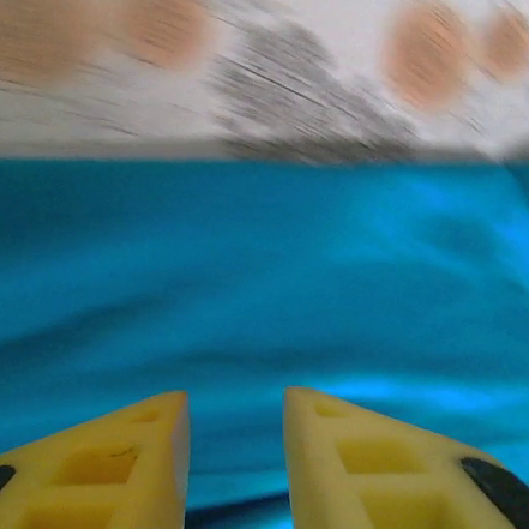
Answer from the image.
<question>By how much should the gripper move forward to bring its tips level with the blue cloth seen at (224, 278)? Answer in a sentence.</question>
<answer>The along-axis distance from the fingertips to the blue cloth seen at (224, 278) works out to 2.8 inches.</answer>
